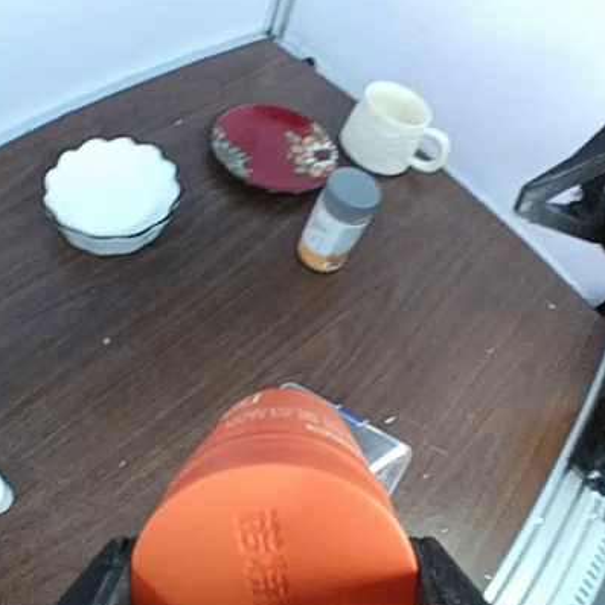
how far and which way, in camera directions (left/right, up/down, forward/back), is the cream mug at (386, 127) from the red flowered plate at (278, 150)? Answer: 5.2 inches to the right, then 0.9 inches up, then 1.2 inches back
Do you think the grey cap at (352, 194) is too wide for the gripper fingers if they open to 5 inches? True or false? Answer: false
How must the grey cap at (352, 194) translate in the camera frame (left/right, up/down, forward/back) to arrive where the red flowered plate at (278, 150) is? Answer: 2.6 inches to the left, then 3.5 inches up, then 6.2 inches forward
